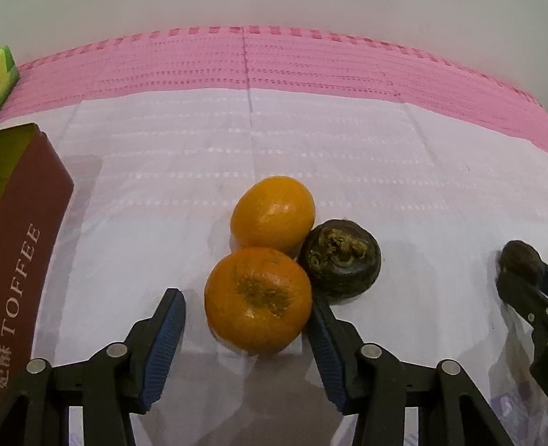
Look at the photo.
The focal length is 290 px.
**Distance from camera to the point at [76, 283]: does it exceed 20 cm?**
no

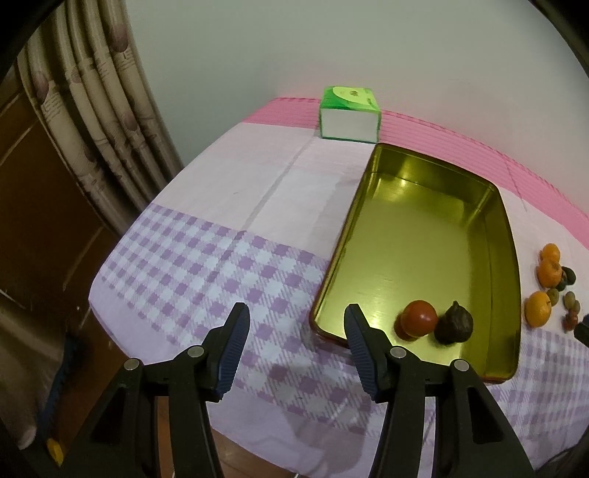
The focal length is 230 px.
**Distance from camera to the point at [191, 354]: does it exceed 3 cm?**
yes

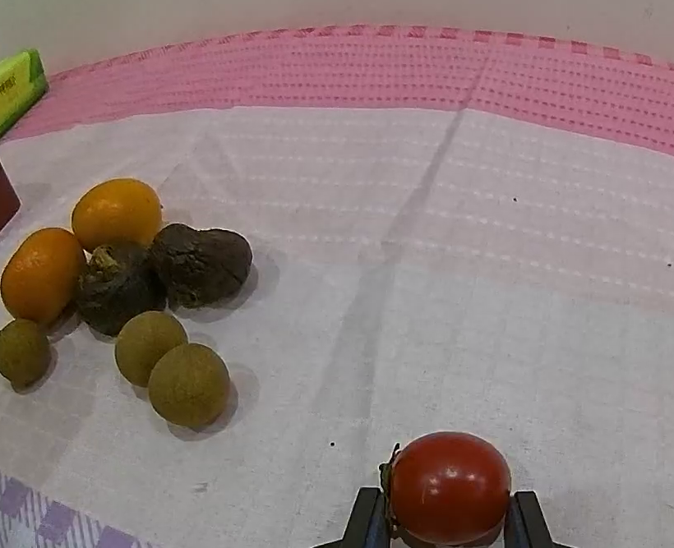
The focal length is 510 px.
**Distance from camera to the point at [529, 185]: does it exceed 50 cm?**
no

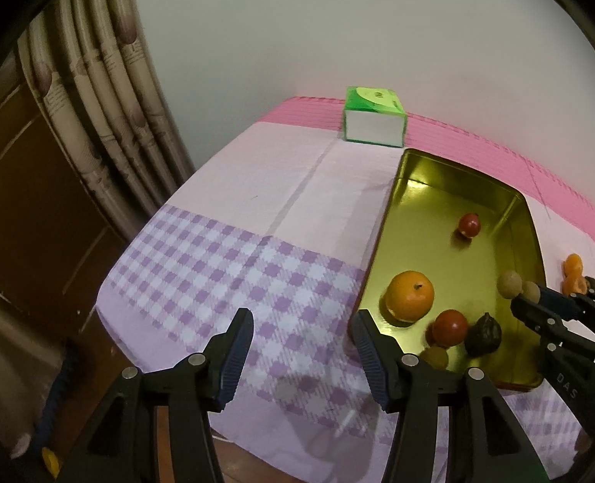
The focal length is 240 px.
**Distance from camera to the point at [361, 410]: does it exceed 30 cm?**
no

